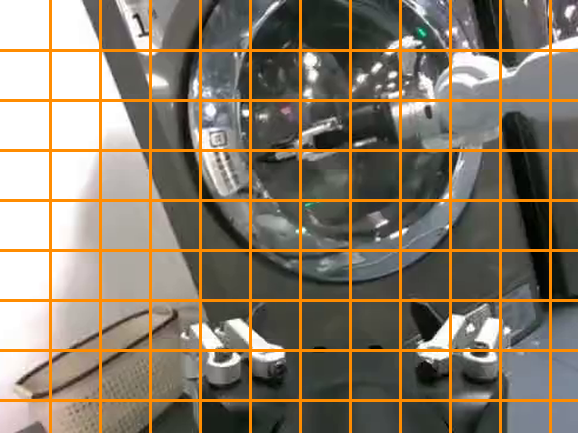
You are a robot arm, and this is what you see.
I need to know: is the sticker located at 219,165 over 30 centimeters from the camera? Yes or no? Yes
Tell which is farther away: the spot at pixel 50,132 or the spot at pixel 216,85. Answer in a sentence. The spot at pixel 50,132 is the more distant one.
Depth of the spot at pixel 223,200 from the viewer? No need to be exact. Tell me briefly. 64 centimeters.
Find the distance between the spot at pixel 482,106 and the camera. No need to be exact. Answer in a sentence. The camera is 45 centimeters from the spot at pixel 482,106.
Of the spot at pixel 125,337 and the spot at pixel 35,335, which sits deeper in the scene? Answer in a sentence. I'd go with the spot at pixel 35,335.
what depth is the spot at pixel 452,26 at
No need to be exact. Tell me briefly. 72 centimeters, roughly.
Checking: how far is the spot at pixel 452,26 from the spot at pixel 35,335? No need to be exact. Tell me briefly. Approximately 165 centimeters.
